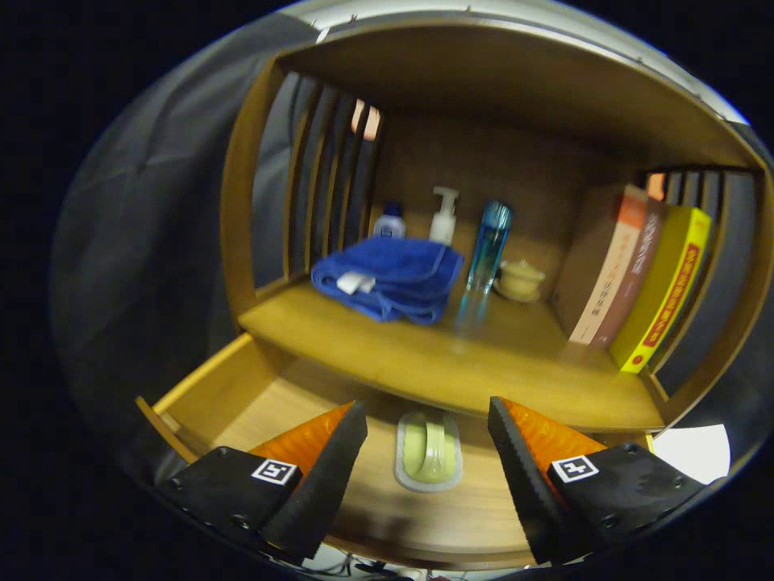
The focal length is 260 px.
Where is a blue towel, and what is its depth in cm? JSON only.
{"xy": [414, 265], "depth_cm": 35.2}
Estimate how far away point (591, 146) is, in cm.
35.1
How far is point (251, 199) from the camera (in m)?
0.23
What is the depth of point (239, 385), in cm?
26.3
